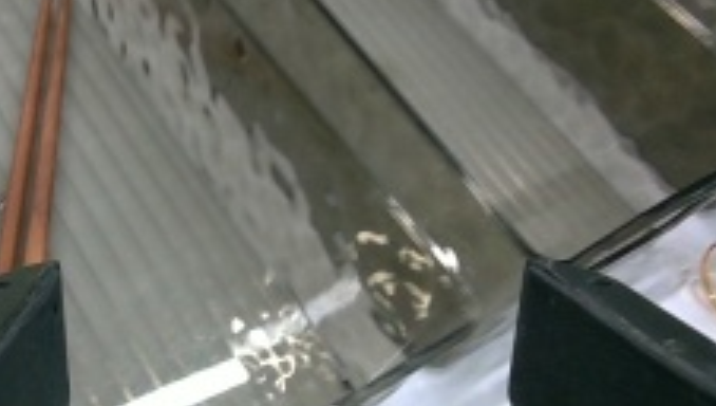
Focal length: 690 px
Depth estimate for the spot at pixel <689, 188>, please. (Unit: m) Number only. 0.239
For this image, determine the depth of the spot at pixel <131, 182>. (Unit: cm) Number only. 25.5
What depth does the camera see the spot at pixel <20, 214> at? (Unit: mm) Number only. 223
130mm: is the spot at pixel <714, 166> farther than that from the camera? yes
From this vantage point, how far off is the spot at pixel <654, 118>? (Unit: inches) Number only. 12.9
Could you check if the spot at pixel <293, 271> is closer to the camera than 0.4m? yes
